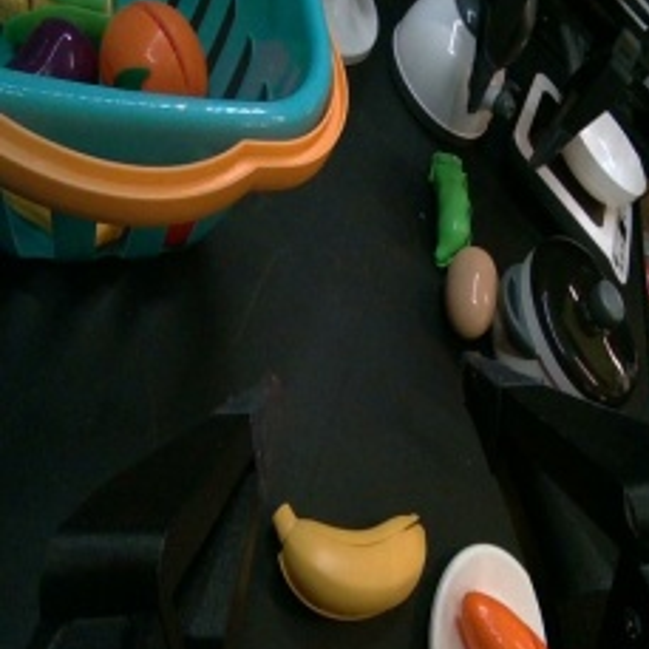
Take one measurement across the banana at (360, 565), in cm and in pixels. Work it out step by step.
Physical size: about 8.3 cm
Edges: (278, 558), (422, 571)
Size in pixels = sqrt((422 - 278)^2 + (571 - 558)^2) = 145 px
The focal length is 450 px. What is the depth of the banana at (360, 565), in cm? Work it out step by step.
Depth = focal length * physical size / size in pixels = 450 * 8.3 / 145 = 25.8 cm
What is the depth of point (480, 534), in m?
0.323
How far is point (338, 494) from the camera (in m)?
0.284
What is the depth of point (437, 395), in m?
0.346
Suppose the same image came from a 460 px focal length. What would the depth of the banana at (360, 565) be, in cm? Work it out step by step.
Depth = focal length * physical size / size in pixels = 460 * 8.3 / 145 = 26.3 cm
